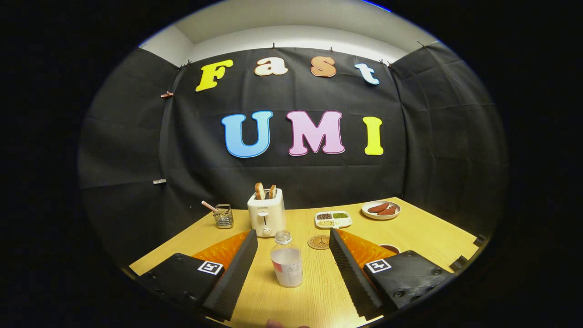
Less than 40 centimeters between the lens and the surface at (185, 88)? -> no
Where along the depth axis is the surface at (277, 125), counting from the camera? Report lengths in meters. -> That's 0.799 meters.
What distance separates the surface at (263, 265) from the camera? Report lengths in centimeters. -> It's about 32.8 centimeters away.
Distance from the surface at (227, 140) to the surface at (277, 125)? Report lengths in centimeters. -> The distance is about 30.1 centimeters.
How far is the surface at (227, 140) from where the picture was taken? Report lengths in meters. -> 0.764 meters from the camera.
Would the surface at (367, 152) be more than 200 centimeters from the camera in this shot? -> no
